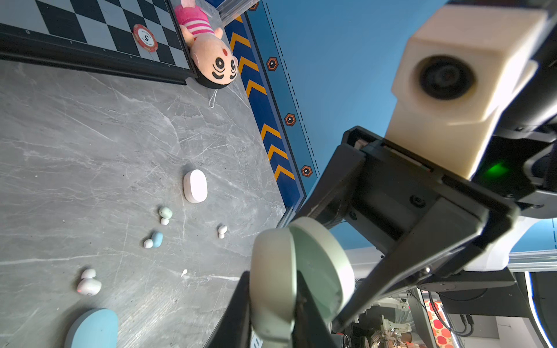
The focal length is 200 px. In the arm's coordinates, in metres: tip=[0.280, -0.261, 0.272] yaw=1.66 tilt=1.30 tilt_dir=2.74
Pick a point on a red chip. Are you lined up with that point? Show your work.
Red chip: at (144, 36)
Spot straight below the gripper: (52, 293)
Gap right in the image ~ -0.050 m, after correcting for the viewing angle (in raw pixels, the point is right of the landing spot)
Gap up in the image ~ 0.345 m
Image right, in the arm's axes = (cos(yaw), sin(yaw)) = (cos(1.66), sin(1.66)) = (-0.089, 0.996)
Image up, in the arm's axes = (-sin(yaw), cos(yaw)) = (-0.996, -0.089)
Move = gap right * image right + gap up * image up = -0.050 * (-0.089, 0.996) + 0.345 * (-0.996, -0.089) = (-0.339, -0.081) m
New position = tip + move = (0.280, -0.261) + (-0.339, -0.081) = (-0.059, -0.342) m
Distance to move = sqrt((-0.339)**2 + (-0.081)**2) = 0.349 m
Lined up (within 0.02 m)? 0.349 >= 0.02, so no
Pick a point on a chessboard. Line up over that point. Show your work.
Chessboard: at (109, 36)
Spot straight below the gripper: (52, 293)
Gap right in the image ~ -0.081 m, after correcting for the viewing angle (in raw pixels, the point is right of the landing spot)
Gap up in the image ~ 0.293 m
Image right, in the arm's axes = (cos(yaw), sin(yaw)) = (cos(1.66), sin(1.66)) = (-0.089, 0.996)
Image up, in the arm's axes = (-sin(yaw), cos(yaw)) = (-0.996, -0.089)
Move = gap right * image right + gap up * image up = -0.081 * (-0.089, 0.996) + 0.293 * (-0.996, -0.089) = (-0.285, -0.107) m
New position = tip + move = (0.280, -0.261) + (-0.285, -0.107) = (-0.005, -0.368) m
Distance to move = sqrt((-0.285)**2 + (-0.107)**2) = 0.304 m
Lined up to begin with (within 0.02 m)? 0.304 >= 0.02, so no
